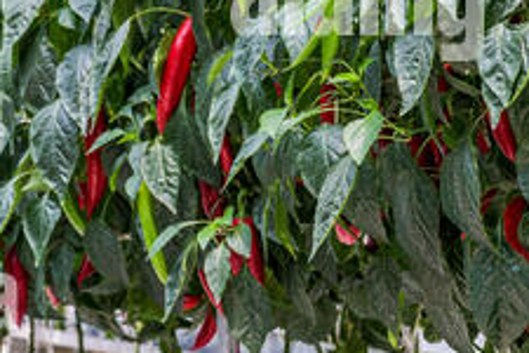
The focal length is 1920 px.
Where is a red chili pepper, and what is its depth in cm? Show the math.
Location: (175, 74)
Edge pixels: (161, 132), (189, 17)
Size in pixels = √((189 - 161)² + (132 - 17)²) = 118 px
Actual size ≈ 12.7 cm
Depth = focal length × actual size / size in pixels = 1920 × 12.7 / 118 = 206.6 cm
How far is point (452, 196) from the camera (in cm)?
181.7
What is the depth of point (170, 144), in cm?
206.8
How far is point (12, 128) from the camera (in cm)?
223.5
